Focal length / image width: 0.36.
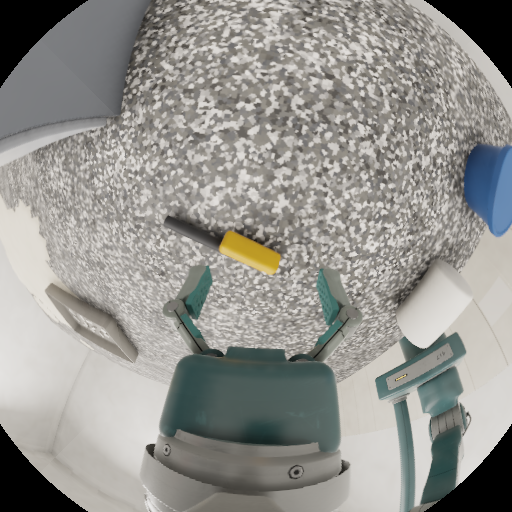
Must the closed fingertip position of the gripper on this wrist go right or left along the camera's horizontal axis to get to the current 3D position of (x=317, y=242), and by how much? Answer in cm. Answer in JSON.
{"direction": "right", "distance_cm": 5.3}

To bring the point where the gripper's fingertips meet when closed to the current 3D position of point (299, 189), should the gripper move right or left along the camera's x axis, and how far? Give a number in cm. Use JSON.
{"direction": "right", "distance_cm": 3.0}

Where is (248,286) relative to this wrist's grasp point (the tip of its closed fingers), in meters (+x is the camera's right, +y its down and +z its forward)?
(-0.014, 0.022, 0.087)

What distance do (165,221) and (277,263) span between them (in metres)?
0.11

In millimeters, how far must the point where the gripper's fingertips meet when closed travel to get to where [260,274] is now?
75

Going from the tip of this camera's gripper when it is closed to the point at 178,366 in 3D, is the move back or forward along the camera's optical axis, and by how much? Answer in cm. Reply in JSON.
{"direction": "back", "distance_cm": 6.8}

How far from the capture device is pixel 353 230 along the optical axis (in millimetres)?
155

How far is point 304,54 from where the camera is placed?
7.3 cm

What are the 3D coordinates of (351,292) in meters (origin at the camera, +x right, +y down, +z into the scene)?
(0.117, 0.045, 0.202)

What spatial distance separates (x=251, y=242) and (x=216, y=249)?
33 mm

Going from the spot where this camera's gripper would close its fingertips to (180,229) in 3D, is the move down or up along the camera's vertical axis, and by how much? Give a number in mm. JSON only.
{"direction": "up", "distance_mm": 36}

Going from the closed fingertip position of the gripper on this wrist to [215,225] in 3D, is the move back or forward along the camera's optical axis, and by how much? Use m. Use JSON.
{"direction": "forward", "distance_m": 0.045}

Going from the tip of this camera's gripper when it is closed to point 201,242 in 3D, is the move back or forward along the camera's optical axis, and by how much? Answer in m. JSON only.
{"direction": "forward", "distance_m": 0.043}

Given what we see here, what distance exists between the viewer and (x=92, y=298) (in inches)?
10.98

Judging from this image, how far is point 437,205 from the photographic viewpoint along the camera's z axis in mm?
124

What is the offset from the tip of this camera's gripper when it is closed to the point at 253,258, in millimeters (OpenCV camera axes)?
(-7, -10, 37)

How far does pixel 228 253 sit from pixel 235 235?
0.02 m

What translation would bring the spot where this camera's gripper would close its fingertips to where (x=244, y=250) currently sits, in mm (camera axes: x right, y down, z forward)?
(-15, -17, 36)

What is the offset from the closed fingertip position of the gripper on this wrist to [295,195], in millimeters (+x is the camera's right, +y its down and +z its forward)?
(27, -62, 23)

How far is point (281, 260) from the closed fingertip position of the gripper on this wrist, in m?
0.07
